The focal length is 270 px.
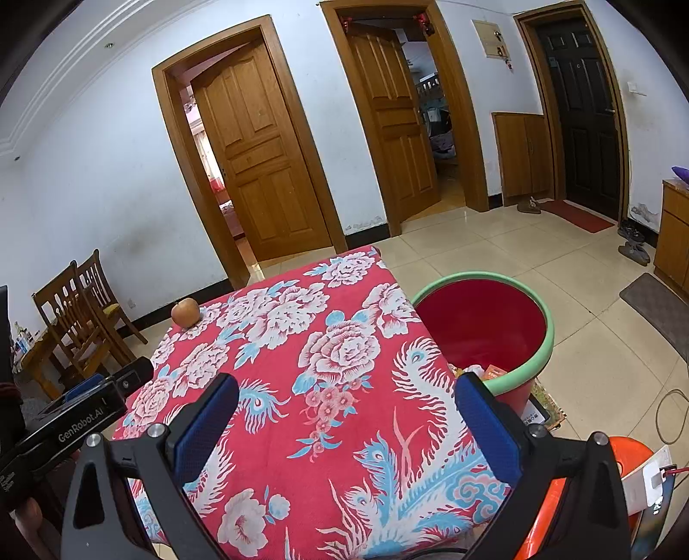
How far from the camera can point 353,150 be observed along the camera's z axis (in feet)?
5.45

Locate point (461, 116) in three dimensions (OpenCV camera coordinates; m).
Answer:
(0.955, -1.506, 1.643)

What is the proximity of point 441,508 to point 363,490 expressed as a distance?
0.07 metres

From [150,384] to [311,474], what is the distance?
0.39 m

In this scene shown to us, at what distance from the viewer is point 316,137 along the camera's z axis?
1573 mm

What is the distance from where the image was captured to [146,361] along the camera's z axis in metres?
0.15

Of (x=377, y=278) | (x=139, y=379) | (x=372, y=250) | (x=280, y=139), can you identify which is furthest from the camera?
(x=280, y=139)

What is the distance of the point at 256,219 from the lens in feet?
7.16

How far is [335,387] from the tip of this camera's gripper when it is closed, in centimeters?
17.9

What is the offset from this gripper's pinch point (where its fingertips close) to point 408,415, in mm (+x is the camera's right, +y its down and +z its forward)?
(61, 78, 109)

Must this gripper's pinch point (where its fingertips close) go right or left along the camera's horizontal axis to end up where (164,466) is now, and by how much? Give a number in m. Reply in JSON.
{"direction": "left", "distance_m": 0.051}

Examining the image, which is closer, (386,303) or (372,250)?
(386,303)

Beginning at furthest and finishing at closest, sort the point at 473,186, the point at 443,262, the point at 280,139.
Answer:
1. the point at 473,186
2. the point at 280,139
3. the point at 443,262

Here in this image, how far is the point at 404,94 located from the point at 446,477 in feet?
8.83

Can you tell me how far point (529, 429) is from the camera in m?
0.06

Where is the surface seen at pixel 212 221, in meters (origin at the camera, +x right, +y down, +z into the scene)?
(-1.000, -0.585, 1.736)

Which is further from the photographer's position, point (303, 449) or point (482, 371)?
point (482, 371)

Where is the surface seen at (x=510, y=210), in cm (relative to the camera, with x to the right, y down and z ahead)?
(146.6, -79.7, 193.9)

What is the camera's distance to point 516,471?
0.174ft

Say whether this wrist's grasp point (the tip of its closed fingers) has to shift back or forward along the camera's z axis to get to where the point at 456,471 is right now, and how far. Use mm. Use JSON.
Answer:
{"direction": "forward", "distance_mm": 45}

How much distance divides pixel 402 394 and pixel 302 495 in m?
0.14

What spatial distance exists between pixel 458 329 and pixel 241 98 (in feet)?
7.40

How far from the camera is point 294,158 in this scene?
1812mm

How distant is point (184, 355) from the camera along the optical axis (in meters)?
0.44

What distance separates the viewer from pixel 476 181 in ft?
6.36

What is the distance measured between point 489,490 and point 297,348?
30.3 cm
